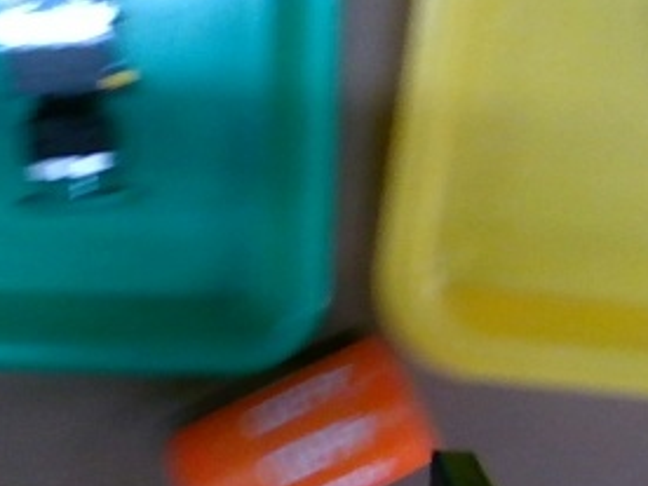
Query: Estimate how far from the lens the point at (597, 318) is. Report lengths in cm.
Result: 33.7 centimetres
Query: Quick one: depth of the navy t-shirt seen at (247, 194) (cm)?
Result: No navy t-shirt visible
